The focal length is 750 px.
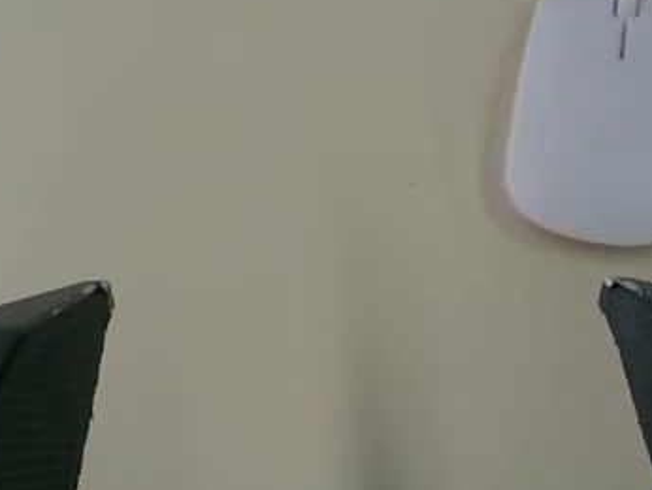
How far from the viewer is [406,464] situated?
0.18 metres

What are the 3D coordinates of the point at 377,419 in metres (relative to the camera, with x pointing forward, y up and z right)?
(0.191, -0.045, 0.013)

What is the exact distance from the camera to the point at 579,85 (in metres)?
0.24

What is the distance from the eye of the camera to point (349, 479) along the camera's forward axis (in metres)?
0.18

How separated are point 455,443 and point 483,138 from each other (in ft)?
0.33

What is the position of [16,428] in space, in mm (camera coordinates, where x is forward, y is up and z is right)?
(68, -17, -29)

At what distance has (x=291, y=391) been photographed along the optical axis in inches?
7.84

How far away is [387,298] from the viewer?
211 mm

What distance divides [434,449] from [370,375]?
26mm

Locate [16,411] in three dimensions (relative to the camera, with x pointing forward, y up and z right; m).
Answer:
(0.068, -0.016, -0.029)

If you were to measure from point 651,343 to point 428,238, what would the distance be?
131 millimetres

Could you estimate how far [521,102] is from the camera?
0.795ft

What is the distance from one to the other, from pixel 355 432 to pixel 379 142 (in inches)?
3.94

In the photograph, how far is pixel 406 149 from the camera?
24.2 centimetres

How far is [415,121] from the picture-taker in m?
0.25

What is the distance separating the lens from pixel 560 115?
0.23 meters
